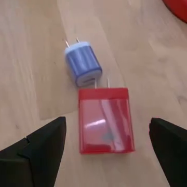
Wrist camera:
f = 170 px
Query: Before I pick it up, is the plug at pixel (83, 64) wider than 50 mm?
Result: no
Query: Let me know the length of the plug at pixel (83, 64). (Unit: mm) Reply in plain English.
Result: The longest side of the plug at pixel (83, 64) is approximately 44 mm.
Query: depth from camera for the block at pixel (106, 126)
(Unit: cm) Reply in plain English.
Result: From the lens, the block at pixel (106, 126) is about 13.3 cm away.
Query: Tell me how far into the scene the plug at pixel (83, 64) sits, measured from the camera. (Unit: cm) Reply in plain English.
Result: The distance from the camera to the plug at pixel (83, 64) is 15.6 cm.
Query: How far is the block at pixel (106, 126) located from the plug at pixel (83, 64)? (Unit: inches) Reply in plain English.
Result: The distance of the block at pixel (106, 126) from the plug at pixel (83, 64) is about 2.4 in.
